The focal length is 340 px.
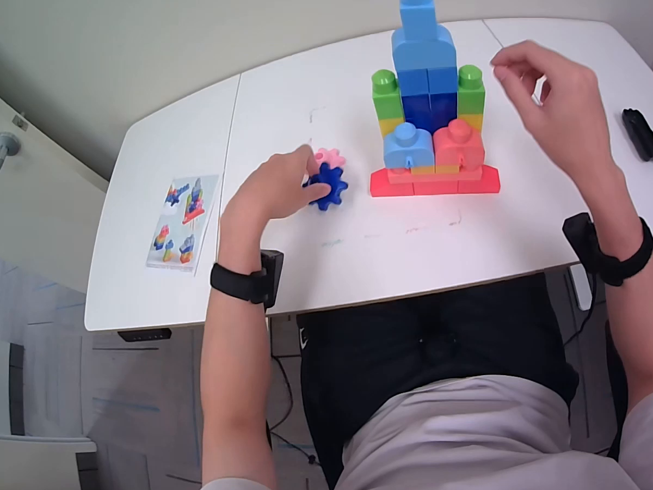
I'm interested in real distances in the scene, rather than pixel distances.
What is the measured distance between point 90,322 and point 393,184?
70.4cm

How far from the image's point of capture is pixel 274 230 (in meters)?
0.53

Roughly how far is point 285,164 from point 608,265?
14.76 inches

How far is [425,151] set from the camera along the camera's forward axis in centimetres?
38.8

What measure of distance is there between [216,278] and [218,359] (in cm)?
9.1

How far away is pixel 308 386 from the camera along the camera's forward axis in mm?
564

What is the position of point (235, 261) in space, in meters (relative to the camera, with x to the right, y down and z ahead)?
(-0.098, 0.017, 0.351)

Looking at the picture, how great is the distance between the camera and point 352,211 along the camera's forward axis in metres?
0.50

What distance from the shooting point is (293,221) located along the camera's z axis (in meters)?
0.53

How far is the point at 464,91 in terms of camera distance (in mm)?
322

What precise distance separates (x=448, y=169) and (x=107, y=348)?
1880 millimetres

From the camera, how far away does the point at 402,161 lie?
15.63 inches

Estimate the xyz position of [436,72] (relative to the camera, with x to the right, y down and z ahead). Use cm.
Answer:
(11.1, -18.1, 30.1)

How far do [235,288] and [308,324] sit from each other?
0.776 feet

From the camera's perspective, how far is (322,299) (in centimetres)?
47.8

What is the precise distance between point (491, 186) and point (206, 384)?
0.46 m

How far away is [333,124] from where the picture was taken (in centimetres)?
58.3

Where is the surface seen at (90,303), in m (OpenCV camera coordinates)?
(-0.556, 0.128, 0.631)
